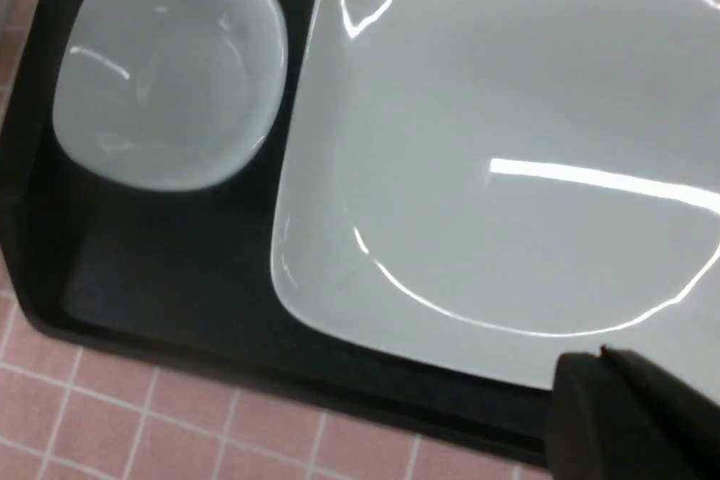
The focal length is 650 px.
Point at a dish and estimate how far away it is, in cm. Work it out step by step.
Position in the image: (173, 69)
Opposite edges: (64, 54), (281, 96)
Span in the image = sqrt((281 - 64)**2 + (96 - 54)**2) = 221 px
Actual span ~ 12.7 cm
Depth = focal length * actual span / span in the image = 650 * 12.7 / 221 = 37.4 cm
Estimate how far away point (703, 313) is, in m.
0.302
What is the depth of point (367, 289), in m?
0.336
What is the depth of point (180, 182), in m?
0.355
